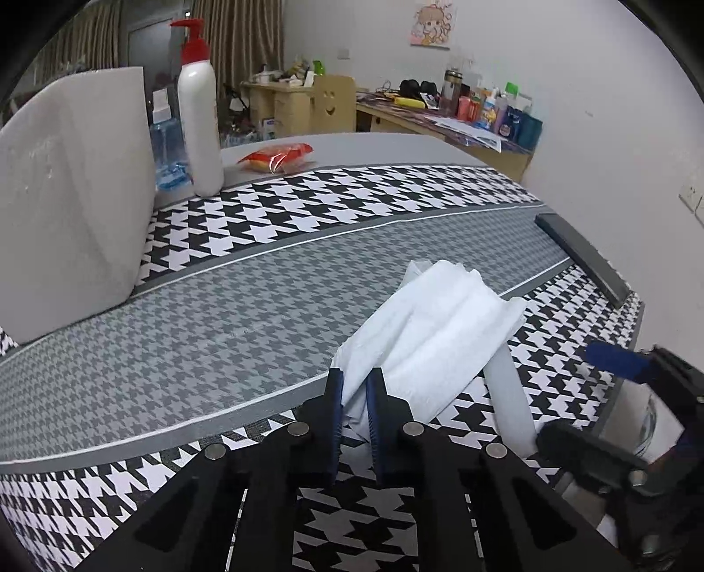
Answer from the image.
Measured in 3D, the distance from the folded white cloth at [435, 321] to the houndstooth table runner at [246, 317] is 0.107 metres.
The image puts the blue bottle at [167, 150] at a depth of 0.218 metres.
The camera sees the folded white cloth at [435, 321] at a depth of 0.145 metres.
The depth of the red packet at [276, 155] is 0.263 metres.
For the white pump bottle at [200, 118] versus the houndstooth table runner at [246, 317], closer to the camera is the houndstooth table runner.
